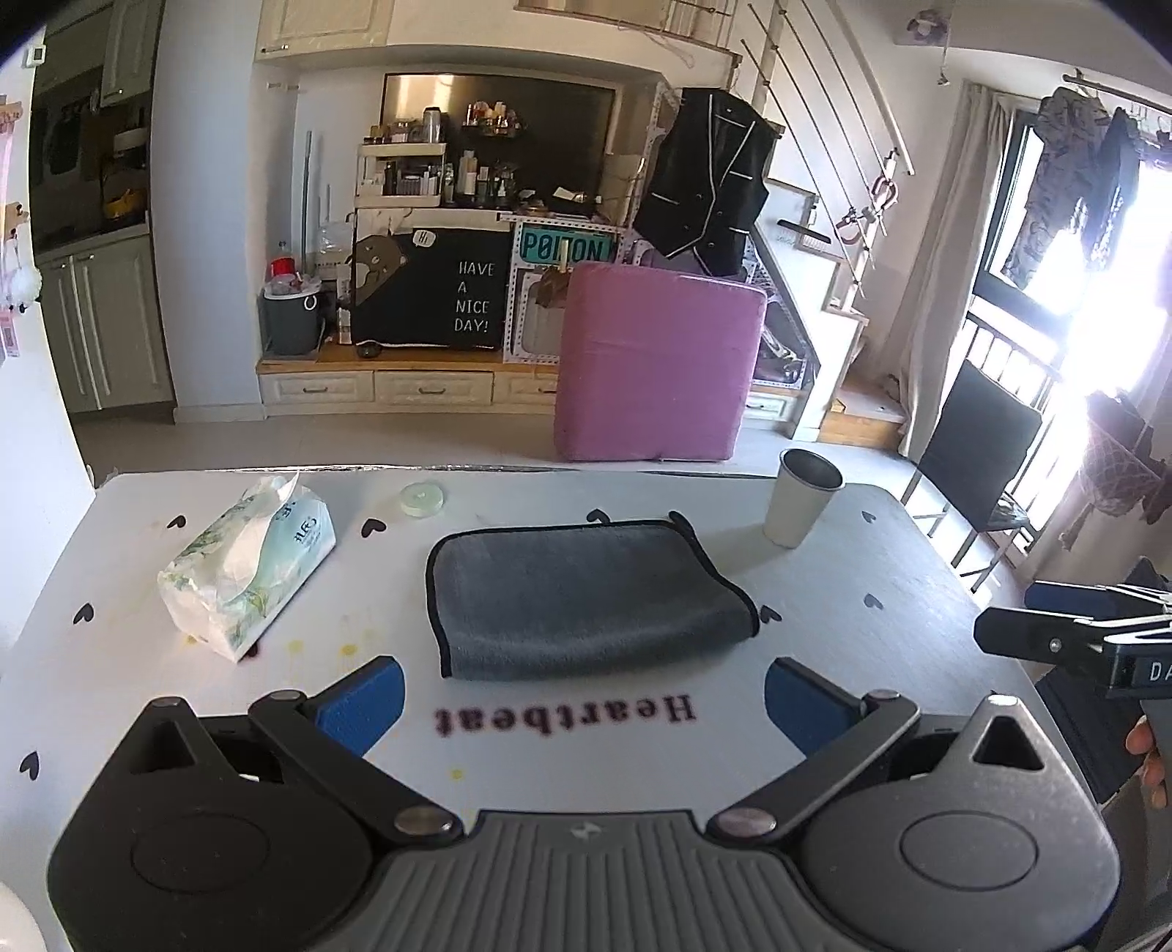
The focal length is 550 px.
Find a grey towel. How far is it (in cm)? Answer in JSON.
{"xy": [587, 597], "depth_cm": 52.1}
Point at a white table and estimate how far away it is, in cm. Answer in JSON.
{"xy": [880, 645], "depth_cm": 54.0}
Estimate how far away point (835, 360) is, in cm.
226.8
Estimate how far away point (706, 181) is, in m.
1.60
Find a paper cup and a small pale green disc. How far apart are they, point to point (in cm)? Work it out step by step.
Paper cup: at (799, 506), depth ≈ 60.3 cm
Small pale green disc: at (423, 501), depth ≈ 59.9 cm
Offset in the image plane ≈ 43.2 cm
Depth offset = 60.3 - 59.9 = 0.4 cm
Straight-line distance = √(offset in the image plane² + depth offset²) = √(43.2² + 0.4²) = 43.2 cm
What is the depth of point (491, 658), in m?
0.43
